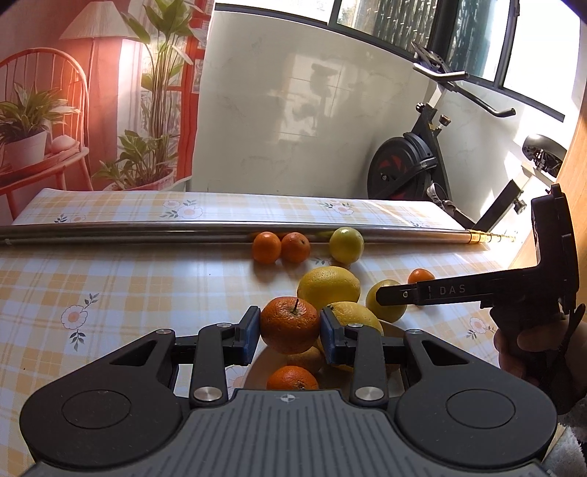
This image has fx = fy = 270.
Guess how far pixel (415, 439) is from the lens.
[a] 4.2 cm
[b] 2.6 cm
a
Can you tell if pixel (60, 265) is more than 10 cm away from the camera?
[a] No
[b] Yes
b
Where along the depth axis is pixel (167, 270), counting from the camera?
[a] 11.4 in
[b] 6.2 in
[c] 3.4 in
a
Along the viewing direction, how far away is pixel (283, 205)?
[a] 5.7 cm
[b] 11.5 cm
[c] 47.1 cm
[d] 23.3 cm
c
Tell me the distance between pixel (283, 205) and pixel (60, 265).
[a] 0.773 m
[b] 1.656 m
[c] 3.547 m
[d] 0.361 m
d
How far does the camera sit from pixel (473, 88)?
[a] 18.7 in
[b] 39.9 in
b
